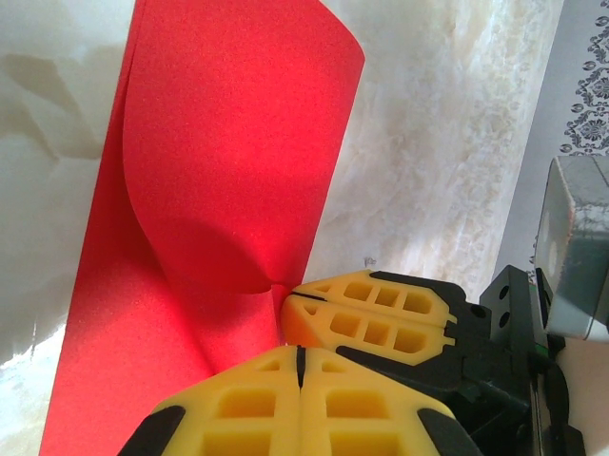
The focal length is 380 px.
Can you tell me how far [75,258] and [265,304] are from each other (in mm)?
74

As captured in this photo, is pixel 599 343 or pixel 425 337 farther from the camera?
pixel 425 337

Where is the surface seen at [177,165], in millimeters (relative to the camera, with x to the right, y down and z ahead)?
(-34, -18, 105)

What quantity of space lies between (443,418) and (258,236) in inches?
3.56

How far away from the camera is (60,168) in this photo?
0.271 ft

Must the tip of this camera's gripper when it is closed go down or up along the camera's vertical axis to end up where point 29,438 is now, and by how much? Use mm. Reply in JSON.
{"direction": "down", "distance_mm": 17}

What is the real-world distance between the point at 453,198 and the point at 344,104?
194mm

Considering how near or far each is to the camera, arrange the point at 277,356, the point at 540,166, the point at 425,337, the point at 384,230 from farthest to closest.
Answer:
the point at 540,166 > the point at 384,230 > the point at 425,337 > the point at 277,356

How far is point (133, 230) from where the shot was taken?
3.92 inches

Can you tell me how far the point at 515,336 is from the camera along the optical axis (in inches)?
5.14

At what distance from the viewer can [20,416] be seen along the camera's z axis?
8.9 centimetres

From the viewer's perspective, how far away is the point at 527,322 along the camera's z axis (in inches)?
5.39

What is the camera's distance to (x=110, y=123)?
0.292 feet

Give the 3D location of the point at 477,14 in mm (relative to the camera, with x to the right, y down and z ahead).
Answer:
(126, -152, 260)

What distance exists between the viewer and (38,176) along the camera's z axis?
0.08 meters

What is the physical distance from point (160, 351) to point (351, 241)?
0.367 ft

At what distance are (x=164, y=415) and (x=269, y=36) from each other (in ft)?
0.36

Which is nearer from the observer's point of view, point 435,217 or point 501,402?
point 501,402

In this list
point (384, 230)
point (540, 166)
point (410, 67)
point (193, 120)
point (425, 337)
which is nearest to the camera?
point (193, 120)

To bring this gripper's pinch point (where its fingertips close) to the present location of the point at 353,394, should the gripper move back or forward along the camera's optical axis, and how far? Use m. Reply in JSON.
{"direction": "back", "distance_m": 0.023}

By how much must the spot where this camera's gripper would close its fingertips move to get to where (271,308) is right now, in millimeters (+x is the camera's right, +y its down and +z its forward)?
(-12, -3, 58)

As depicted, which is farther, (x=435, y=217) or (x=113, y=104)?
(x=435, y=217)

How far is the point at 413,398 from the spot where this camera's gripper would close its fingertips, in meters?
0.03

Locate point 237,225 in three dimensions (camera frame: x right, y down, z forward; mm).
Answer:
(-21, -2, 128)

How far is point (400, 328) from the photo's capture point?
13.4 centimetres

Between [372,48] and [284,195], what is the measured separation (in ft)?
0.27

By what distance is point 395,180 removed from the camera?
8.64 inches
